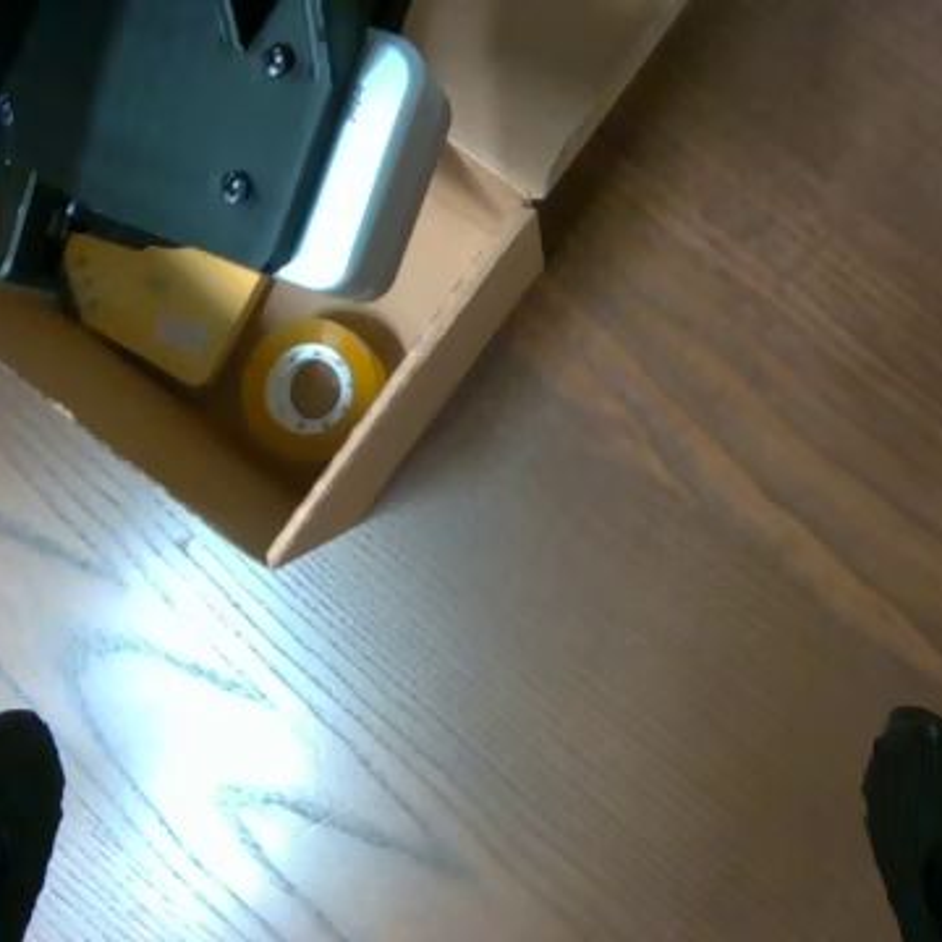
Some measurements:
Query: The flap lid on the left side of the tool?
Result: No.
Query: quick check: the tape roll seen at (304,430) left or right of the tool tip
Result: left
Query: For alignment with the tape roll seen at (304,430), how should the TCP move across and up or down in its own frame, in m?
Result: left: 0.060, down: 0.056
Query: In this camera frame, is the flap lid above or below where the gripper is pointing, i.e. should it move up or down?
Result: up
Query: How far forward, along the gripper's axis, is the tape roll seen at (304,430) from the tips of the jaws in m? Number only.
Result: 0.242
